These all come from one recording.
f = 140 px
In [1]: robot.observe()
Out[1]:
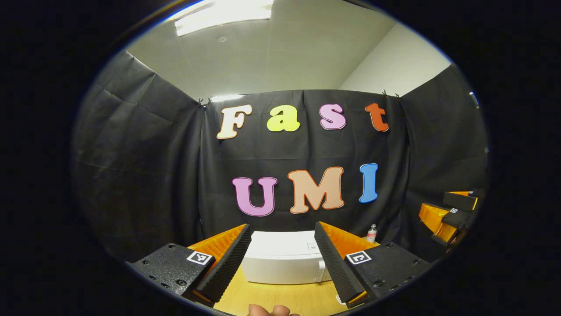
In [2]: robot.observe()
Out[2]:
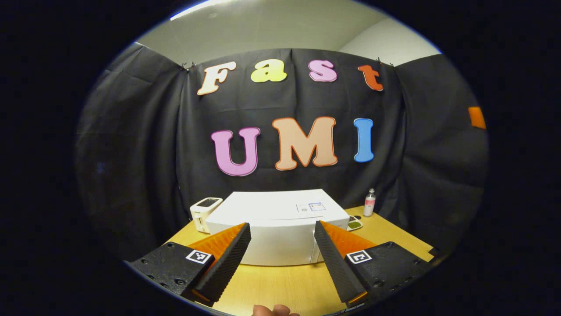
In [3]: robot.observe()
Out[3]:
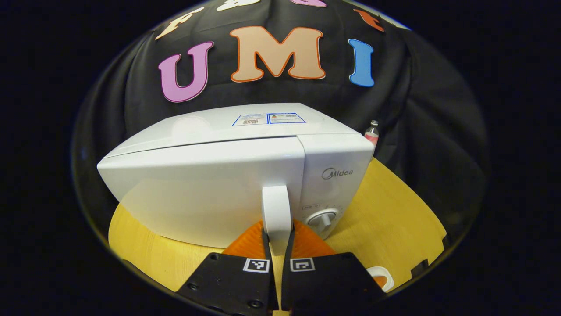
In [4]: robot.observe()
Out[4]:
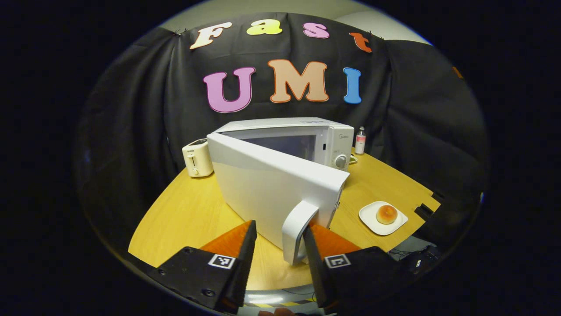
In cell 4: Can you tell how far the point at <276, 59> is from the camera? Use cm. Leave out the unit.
57.5
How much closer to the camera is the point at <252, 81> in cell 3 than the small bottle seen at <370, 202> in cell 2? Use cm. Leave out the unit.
16.8
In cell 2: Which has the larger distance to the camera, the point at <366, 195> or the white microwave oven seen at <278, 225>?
point at <366, 195>
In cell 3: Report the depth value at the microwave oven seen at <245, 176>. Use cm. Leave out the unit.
10.1
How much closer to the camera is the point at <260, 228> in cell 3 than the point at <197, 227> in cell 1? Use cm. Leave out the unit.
64.3
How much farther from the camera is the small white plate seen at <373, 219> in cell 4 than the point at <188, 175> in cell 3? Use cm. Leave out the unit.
18.8
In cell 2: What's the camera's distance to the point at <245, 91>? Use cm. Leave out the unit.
71.6
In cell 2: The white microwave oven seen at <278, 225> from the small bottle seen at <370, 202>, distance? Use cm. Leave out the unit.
54.7
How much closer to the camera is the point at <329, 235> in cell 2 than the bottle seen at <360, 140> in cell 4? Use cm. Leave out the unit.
56.8
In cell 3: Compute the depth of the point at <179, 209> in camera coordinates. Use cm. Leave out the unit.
12.1
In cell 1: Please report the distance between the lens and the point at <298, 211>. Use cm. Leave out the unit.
77.0
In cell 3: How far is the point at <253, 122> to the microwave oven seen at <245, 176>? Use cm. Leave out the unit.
7.7
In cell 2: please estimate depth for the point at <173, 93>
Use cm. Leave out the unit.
65.1
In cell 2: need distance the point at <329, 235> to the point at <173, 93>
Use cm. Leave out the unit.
113.6
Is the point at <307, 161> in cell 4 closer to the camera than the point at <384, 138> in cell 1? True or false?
True
